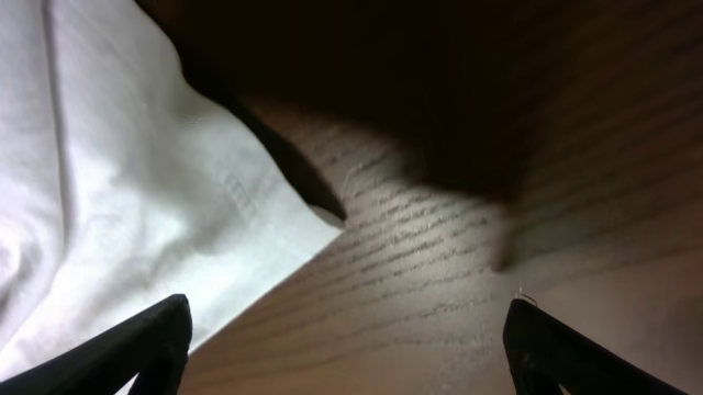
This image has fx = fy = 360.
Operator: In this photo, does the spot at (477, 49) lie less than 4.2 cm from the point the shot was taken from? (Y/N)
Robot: N
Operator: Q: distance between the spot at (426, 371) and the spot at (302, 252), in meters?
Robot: 0.068
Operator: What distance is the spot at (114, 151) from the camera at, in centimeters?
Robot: 10.8
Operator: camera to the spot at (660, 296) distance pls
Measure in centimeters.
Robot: 10.1
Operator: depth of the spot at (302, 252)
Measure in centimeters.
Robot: 10.9
